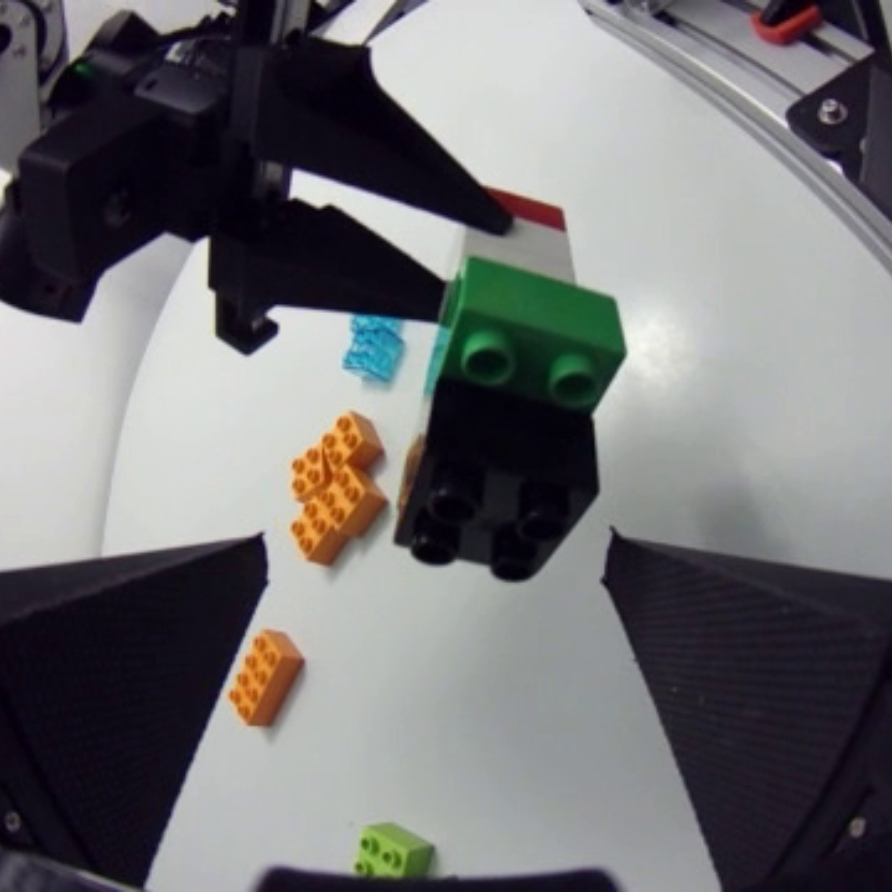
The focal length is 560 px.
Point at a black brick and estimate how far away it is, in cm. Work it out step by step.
Location: (501, 486)
Edge pixels: (416, 463), (586, 510)
Apparent span = sqrt((586 - 416)^2 + (510 - 463)^2) = 176 px
True span: about 3.2 cm
Distance = focal length * true span / apparent span = 560 * 3.2 / 176 = 10.2 cm
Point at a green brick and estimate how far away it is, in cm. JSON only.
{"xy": [533, 335], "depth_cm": 9.6}
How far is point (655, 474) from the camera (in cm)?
22.7
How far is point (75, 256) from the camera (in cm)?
13.9
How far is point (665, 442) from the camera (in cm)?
23.0
